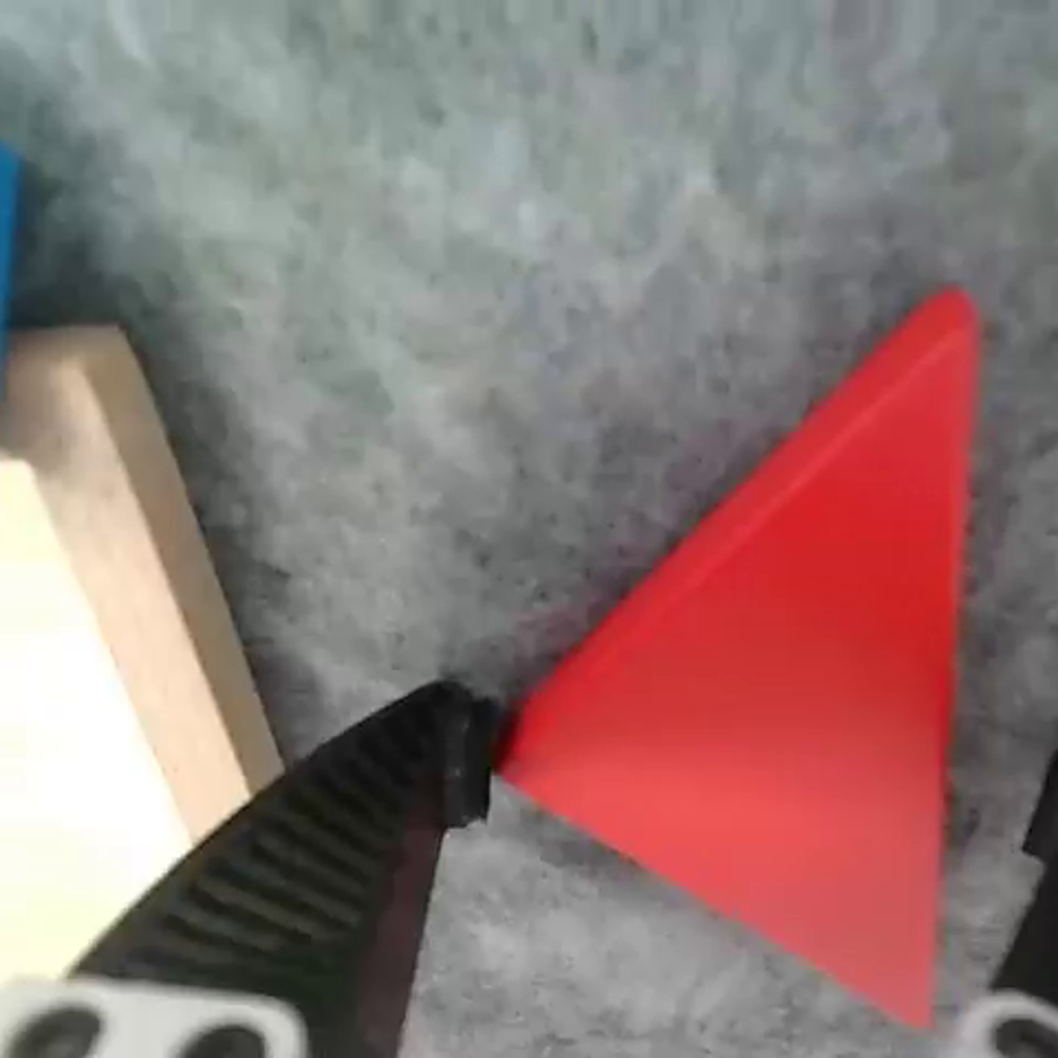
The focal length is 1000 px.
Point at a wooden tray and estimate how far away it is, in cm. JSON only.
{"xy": [126, 552], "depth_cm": 9.8}
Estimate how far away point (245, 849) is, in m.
0.090
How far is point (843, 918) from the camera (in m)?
0.122
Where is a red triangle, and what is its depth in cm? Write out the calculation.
Pixel: (801, 730)
Endpoints: (594, 633), (952, 659)
Size in the image = √((952 - 594)² + (659 - 633)²) = 359 px
Physical size ≈ 3.6 cm
Depth = focal length × physical size / size in the image = 1000 × 3.6 / 359 = 10.0 cm
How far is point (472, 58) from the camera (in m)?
0.081
